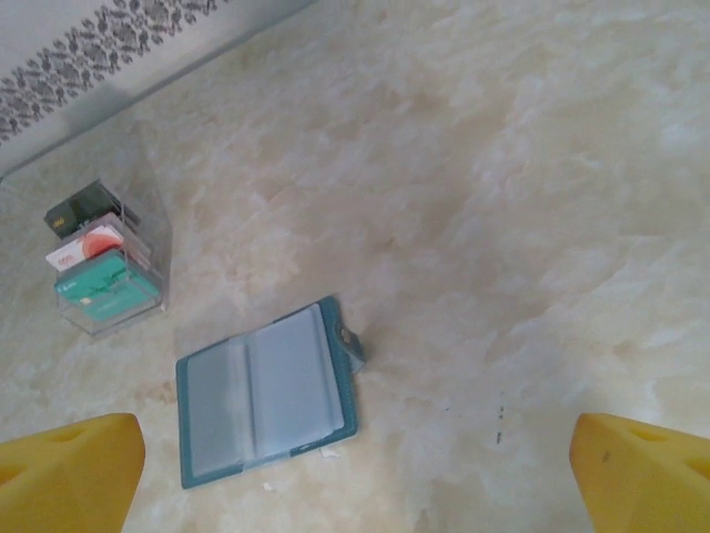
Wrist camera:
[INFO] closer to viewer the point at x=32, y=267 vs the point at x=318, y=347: the point at x=318, y=347
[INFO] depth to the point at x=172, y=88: 59.3 cm
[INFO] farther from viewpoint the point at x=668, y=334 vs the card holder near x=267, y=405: the card holder near x=267, y=405
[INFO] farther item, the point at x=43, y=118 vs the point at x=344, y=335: the point at x=43, y=118
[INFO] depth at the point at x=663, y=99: 27.6 cm
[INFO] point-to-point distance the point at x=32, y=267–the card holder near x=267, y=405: 47.8 cm
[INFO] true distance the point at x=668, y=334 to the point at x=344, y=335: 18.8 cm
